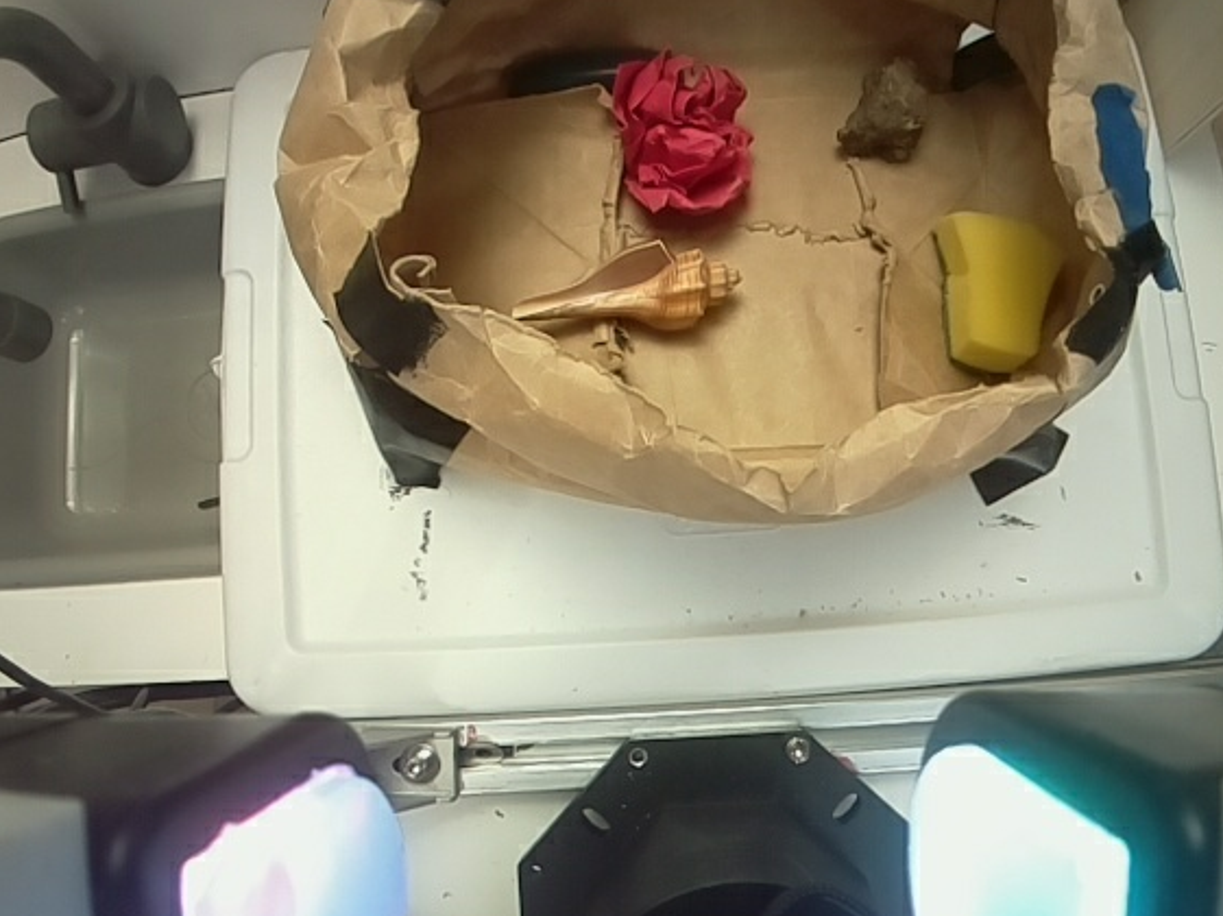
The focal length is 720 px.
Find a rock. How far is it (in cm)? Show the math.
Location: (886, 110)
Opposite edges: (860, 100), (920, 132)
Size in the image = √((920 - 860)² + (132 - 100)²) = 68 px
True size ≈ 2.7 cm
Depth = focal length × true size / size in the image = 720 × 2.7 / 68 = 28.6 cm
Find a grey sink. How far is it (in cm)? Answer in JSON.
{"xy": [81, 406], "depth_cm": 34.8}
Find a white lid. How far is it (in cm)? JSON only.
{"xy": [724, 605], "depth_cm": 27.8}
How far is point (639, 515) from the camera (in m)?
0.282
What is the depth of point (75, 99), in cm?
28.0
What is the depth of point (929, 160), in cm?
29.3
